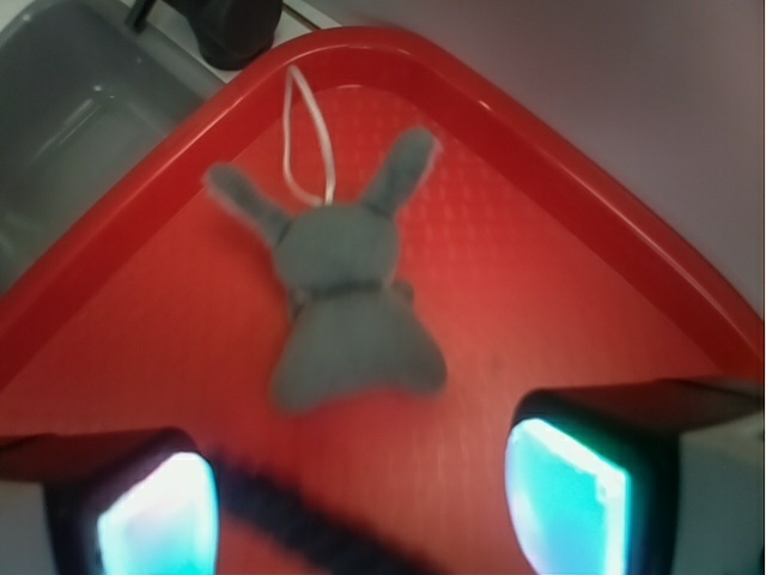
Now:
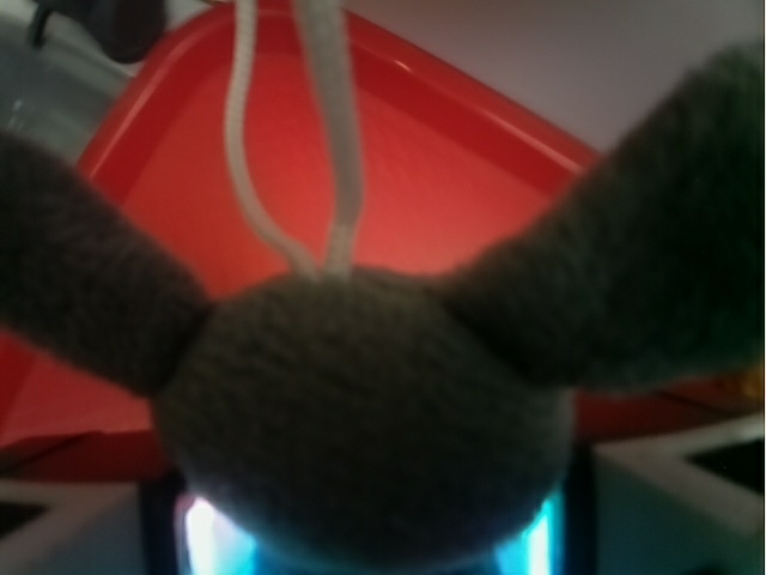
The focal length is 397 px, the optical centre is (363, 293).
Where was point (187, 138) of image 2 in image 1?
[272, 155]
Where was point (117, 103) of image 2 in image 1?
[212, 103]
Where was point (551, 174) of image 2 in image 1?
[645, 268]
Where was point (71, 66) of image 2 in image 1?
[167, 59]
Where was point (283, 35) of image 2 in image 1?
[392, 76]
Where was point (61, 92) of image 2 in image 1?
[150, 83]
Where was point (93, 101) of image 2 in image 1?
[182, 99]
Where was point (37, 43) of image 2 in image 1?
[138, 29]
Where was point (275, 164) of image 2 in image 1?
hidden
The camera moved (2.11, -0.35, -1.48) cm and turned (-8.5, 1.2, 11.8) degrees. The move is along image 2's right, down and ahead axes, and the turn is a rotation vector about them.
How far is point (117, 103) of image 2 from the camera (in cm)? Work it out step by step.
In image 1: (212, 103)
Lens distortion: too large to triangulate
Depth ≈ 14.5 cm
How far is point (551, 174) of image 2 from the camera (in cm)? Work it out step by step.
In image 1: (645, 268)
Lens distortion: too large to triangulate
Depth ≈ 15.2 cm
